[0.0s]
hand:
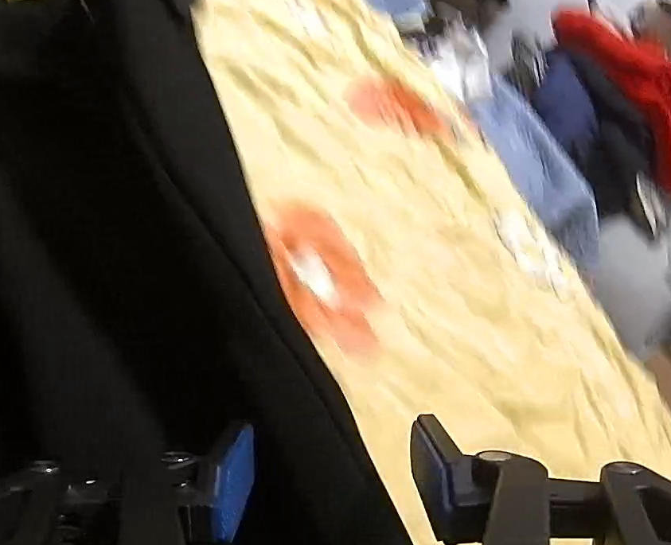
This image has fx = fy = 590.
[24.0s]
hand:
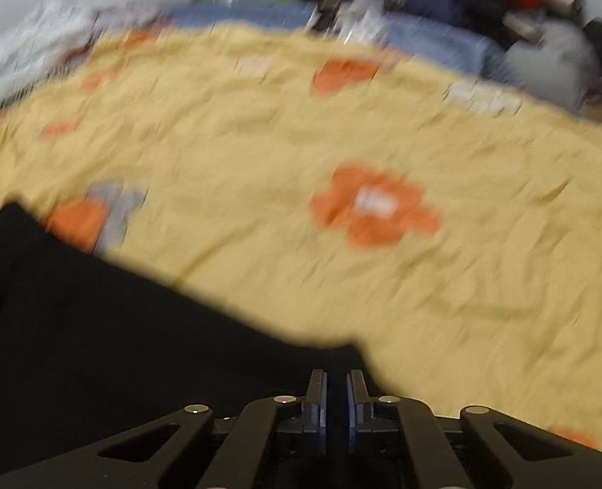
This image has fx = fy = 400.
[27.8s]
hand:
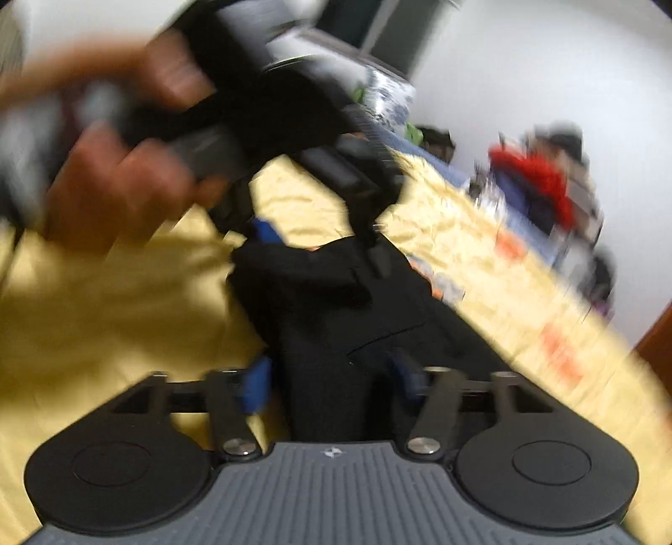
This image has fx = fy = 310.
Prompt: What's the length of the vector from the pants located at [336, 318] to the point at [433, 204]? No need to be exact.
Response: 49 centimetres

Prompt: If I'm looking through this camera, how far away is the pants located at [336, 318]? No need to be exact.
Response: 21 centimetres

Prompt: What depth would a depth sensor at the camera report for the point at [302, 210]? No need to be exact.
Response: 35 centimetres

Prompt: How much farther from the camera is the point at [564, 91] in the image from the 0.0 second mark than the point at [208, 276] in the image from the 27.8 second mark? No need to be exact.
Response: 138 centimetres

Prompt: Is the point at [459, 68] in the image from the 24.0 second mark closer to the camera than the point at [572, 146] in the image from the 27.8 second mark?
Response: Yes

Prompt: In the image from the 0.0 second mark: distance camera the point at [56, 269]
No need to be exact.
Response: 17 centimetres

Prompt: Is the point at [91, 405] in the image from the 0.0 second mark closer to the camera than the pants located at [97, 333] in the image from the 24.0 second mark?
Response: Yes

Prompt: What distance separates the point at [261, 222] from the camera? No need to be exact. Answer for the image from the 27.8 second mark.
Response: 24 centimetres

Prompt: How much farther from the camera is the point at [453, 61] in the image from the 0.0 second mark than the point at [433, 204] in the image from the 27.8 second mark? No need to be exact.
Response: 24 centimetres

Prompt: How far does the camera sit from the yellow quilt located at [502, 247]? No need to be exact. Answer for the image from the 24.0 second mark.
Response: 26 centimetres

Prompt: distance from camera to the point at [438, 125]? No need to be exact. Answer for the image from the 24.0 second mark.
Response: 41 centimetres

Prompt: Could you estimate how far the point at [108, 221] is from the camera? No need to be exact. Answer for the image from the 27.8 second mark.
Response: 10 centimetres

